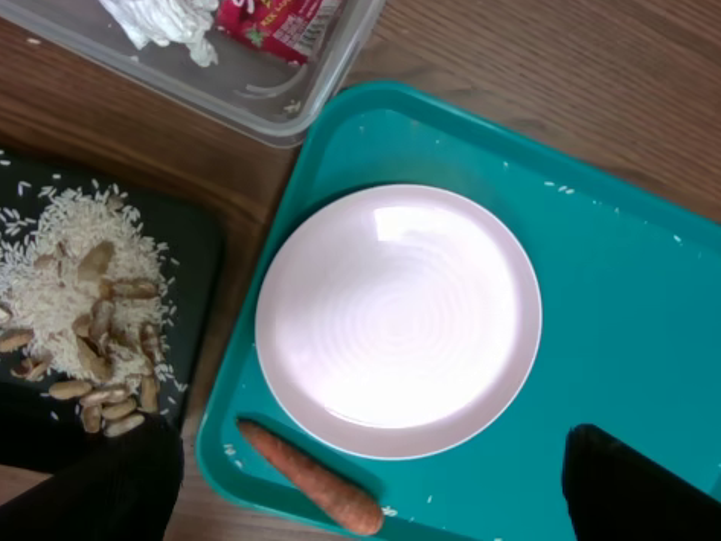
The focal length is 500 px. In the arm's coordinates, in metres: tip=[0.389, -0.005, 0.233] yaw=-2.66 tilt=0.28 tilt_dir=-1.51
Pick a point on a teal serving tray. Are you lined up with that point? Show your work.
Teal serving tray: pixel (694, 319)
Going straight down, the gripper lands at: (331, 252)
Gap right in the picture ≈ 0.268 m
Gap up in the picture ≈ -0.053 m
Picture right, in the arm's axes = (cos(yaw), sin(yaw)) = (cos(-2.66), sin(-2.66)) = (-0.886, -0.463)
Picture up, in the arm's axes = (-sin(yaw), cos(yaw)) = (0.463, -0.886)
Move = gap right * picture right + gap up * picture up = 0.268 * (-0.886, -0.463) + (-0.053) * (0.463, -0.886) = (-0.262, -0.077) m
New position = tip + move = (0.389, -0.005) + (-0.262, -0.077) = (0.127, -0.082) m
Length of the move = sqrt((-0.262)^2 + (-0.077)^2) = 0.273 m
Lined up (within 0.02 m)? 0.273 >= 0.02, so no
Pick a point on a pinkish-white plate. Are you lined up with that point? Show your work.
Pinkish-white plate: pixel (398, 317)
Going straight down, the gripper lands at: (331, 252)
Gap right in the picture ≈ 0.045 m
Gap up in the picture ≈ -0.047 m
Picture right, in the arm's axes = (cos(yaw), sin(yaw)) = (cos(-2.66), sin(-2.66)) = (-0.886, -0.463)
Picture up, in the arm's axes = (-sin(yaw), cos(yaw)) = (0.463, -0.886)
Move = gap right * picture right + gap up * picture up = 0.045 * (-0.886, -0.463) + (-0.047) * (0.463, -0.886) = (-0.062, 0.021) m
New position = tip + move = (0.389, -0.005) + (-0.062, 0.021) = (0.327, 0.016) m
Length of the move = sqrt((-0.062)^2 + 0.021^2) = 0.065 m
Lined up (within 0.02 m)? 0.065 >= 0.02, so no
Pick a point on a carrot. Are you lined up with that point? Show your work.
Carrot: pixel (345, 502)
Going straight down, the gripper lands at: (331, 252)
Gap right in the picture ≈ 0.009 m
Gap up in the picture ≈ -0.175 m
Picture right, in the arm's axes = (cos(yaw), sin(yaw)) = (cos(-2.66), sin(-2.66)) = (-0.886, -0.463)
Picture up, in the arm's axes = (-sin(yaw), cos(yaw)) = (0.463, -0.886)
Move = gap right * picture right + gap up * picture up = 0.009 * (-0.886, -0.463) + (-0.175) * (0.463, -0.886) = (-0.089, 0.151) m
New position = tip + move = (0.389, -0.005) + (-0.089, 0.151) = (0.300, 0.146) m
Length of the move = sqrt((-0.089)^2 + 0.151^2) = 0.175 m
Lined up (within 0.02 m)? 0.175 >= 0.02, so no
